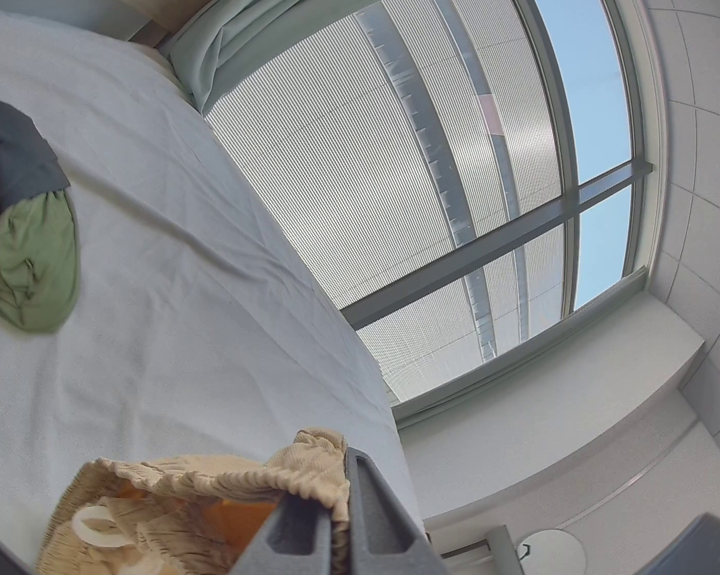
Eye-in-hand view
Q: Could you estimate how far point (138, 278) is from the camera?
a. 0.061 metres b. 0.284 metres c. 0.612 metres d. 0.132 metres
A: b. 0.284 metres
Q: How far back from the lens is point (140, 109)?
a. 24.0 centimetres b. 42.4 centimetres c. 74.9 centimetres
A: b. 42.4 centimetres
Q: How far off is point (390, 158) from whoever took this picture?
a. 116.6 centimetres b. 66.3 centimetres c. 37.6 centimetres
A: a. 116.6 centimetres
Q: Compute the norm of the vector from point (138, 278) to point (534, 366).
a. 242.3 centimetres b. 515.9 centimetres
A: a. 242.3 centimetres
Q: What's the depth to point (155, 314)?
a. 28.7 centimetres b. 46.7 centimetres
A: a. 28.7 centimetres
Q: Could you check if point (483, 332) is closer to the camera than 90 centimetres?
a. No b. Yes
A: a. No
